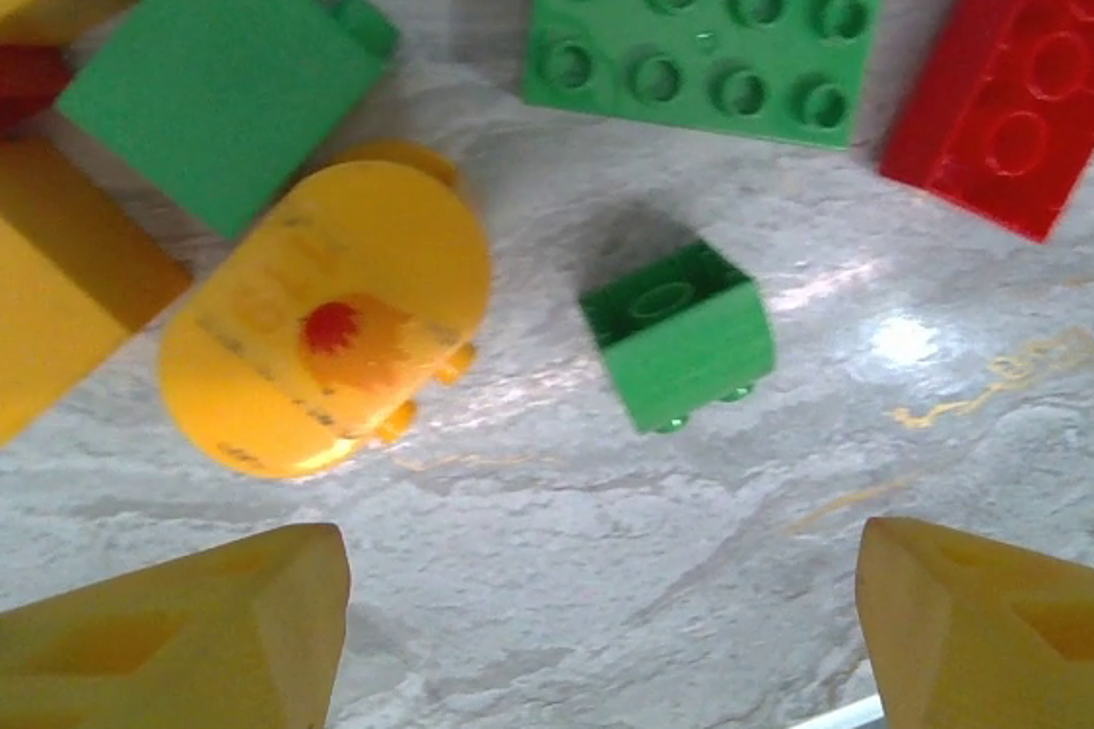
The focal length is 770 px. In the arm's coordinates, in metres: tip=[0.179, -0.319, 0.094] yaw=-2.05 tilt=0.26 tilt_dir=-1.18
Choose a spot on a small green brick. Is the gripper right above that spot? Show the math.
Small green brick: pixel (677, 329)
Going straight down, the gripper lands at: (537, 350)
Offset right in the image ~ 0.022 m
Offset up in the image ~ 0.014 m
Image right, in the arm's axes = (cos(yaw), sin(yaw)) = (cos(-2.05), sin(-2.05)) = (-0.461, -0.887)
Image up, in the arm's axes = (-sin(yaw), cos(yaw)) = (0.887, -0.461)
Move = offset right * image right + offset up * image up = 0.022 * (-0.461, -0.887) + 0.014 * (0.887, -0.461) = (0.002, -0.026) m
Target = tip + move = (0.179, -0.319) + (0.002, -0.026) = (0.181, -0.345) m
Distance to move = sqrt(0.002**2 + (-0.026)**2) = 0.026 m
Lined up (within 0.02 m)? 0.026 >= 0.02, so no
